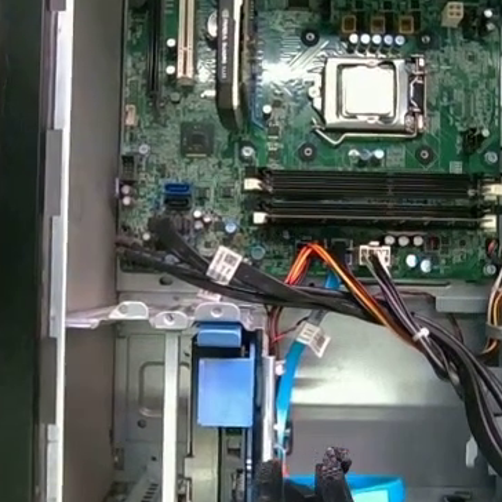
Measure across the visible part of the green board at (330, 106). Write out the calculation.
Actual size ≈ 24.2 cm
Edges: (124, 106), (499, 106)
Size in pixels = 499 - 124 = 375 px
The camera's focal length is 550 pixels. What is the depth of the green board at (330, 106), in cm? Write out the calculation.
Depth = focal length · actual size / size in pixels = 550 · 24.2 / 375 = 35.5 cm
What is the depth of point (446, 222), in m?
0.34
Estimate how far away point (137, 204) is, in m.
0.35
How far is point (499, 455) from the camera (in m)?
0.24
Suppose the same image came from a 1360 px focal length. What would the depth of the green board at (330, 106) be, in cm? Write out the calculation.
Depth = focal length · actual size / size in pixels = 1360 · 24.2 / 375 = 87.8 cm
